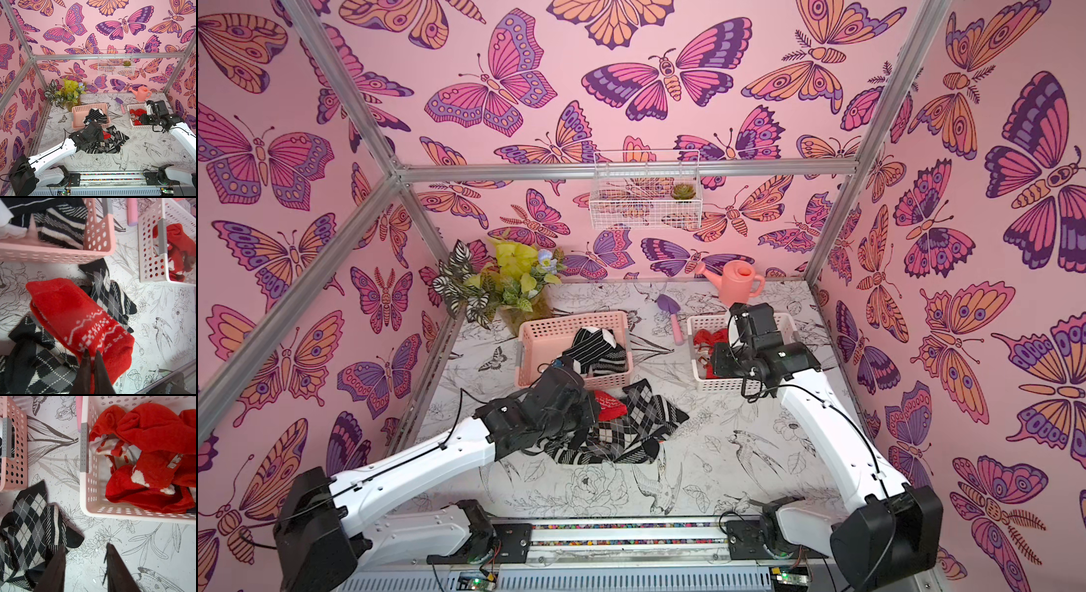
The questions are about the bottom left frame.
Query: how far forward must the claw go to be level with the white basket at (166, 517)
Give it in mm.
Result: about 76 mm
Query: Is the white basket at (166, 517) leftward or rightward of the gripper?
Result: right
